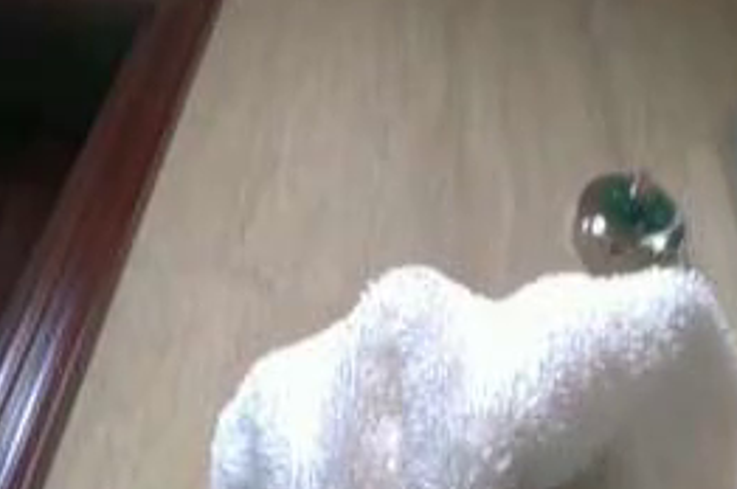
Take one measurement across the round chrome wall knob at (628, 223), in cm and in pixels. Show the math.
Real span ≈ 8.9 cm
Opposite edges: (575, 223), (682, 223)
Apparent span = 682 - 575 = 107 px
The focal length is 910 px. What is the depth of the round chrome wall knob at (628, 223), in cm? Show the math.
Distance = focal length × real span / apparent span = 910 × 8.9 / 107 = 75.7 cm
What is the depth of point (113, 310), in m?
0.698
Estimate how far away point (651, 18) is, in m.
1.067
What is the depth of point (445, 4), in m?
1.039
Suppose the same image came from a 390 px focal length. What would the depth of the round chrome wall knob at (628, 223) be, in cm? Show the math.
Distance = focal length × real span / apparent span = 390 × 8.9 / 107 = 32.4 cm
